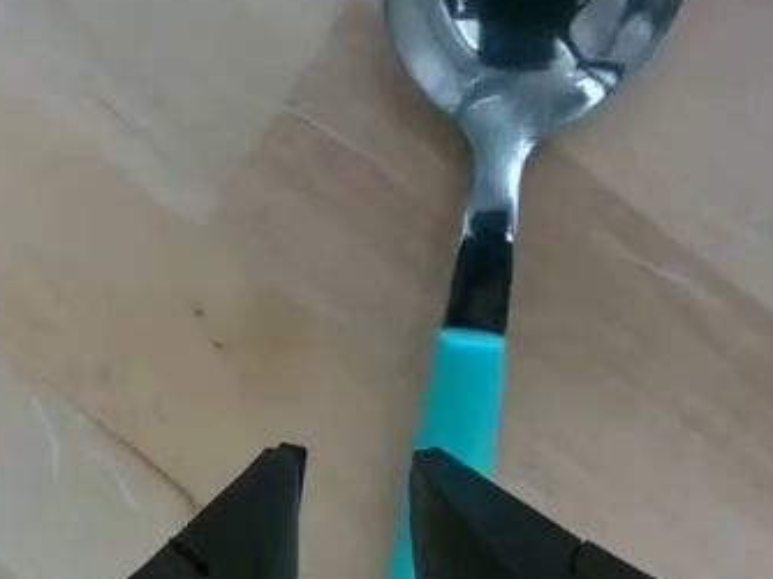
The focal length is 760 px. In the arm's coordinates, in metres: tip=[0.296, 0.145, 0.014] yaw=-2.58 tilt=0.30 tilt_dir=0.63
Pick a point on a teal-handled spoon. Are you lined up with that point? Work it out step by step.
Teal-handled spoon: at (468, 343)
Where the gripper would land: (405, 411)
Offset right in the image ~ 0.010 m
Offset up in the image ~ 0.018 m
Image right, in the arm's axes = (cos(yaw), sin(yaw)) = (cos(-2.58), sin(-2.58)) = (-0.846, -0.533)
Image up, in the arm's axes = (-sin(yaw), cos(yaw)) = (0.533, -0.846)
Move = offset right * image right + offset up * image up = 0.010 * (-0.846, -0.533) + 0.018 * (0.533, -0.846) = (0.001, -0.021) m
Target = tip + move = (0.296, 0.145) + (0.001, -0.021) = (0.297, 0.124) m
Length of the move = sqrt(0.001**2 + (-0.021)**2) = 0.021 m
Lined up (within 0.02 m)? 0.021 >= 0.02, so no
